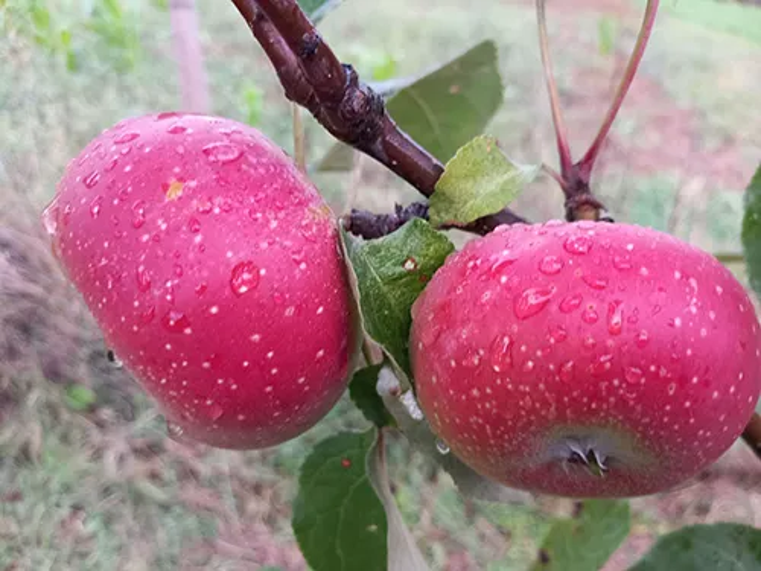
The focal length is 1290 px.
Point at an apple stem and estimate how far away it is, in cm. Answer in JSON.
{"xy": [299, 137], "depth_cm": 29.5}
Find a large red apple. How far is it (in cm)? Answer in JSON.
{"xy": [209, 274], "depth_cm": 24.3}
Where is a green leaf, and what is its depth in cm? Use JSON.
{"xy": [440, 104], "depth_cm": 35.3}
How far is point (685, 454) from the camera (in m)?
0.247
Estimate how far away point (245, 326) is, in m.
0.246
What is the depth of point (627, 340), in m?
0.233
